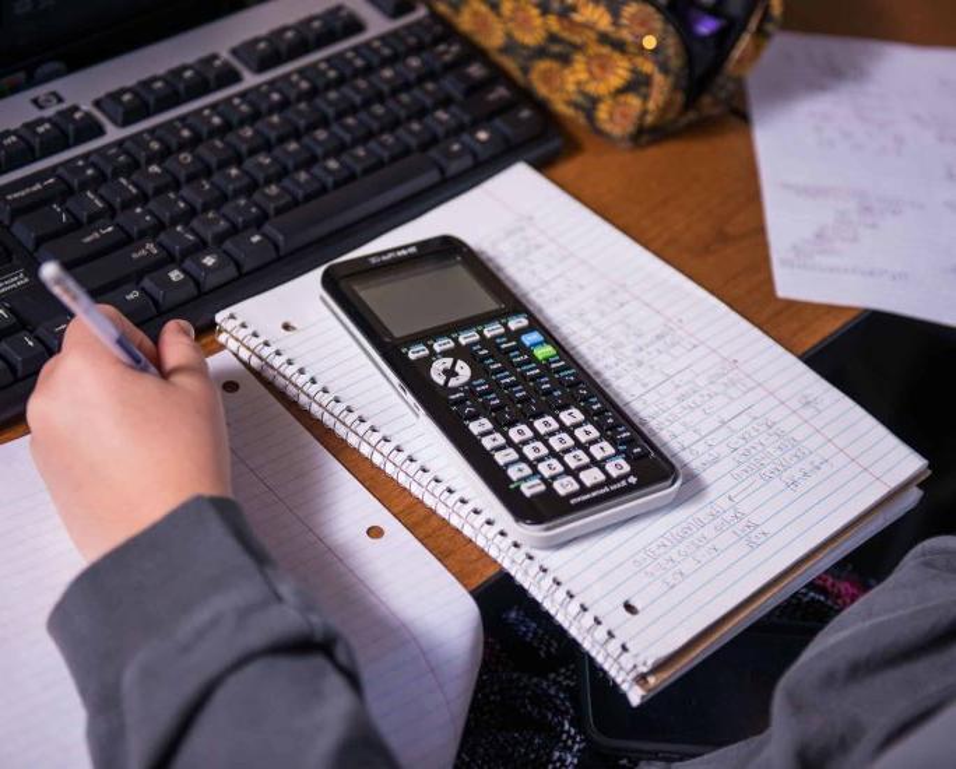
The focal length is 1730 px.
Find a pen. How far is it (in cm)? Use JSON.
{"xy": [91, 315], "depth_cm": 80.3}
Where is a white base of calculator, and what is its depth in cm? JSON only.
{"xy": [488, 497], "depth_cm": 84.5}
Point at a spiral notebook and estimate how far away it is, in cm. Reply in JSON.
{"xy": [671, 383], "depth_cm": 93.5}
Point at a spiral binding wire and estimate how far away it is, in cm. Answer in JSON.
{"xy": [439, 498], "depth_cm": 86.2}
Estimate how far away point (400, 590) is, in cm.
83.6
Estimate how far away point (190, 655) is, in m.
0.756
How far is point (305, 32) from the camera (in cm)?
107.8
